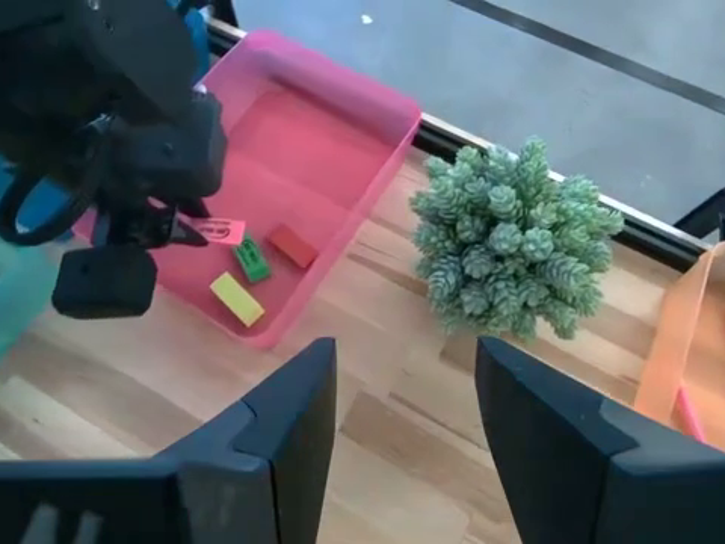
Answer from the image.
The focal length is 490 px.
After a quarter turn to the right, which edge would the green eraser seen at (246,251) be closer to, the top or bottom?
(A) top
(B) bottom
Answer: A
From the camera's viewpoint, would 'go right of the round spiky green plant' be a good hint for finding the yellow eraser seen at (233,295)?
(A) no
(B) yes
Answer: A
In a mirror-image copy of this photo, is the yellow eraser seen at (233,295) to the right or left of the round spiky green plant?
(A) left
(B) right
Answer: B
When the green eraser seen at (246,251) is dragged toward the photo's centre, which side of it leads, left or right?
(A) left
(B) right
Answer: B
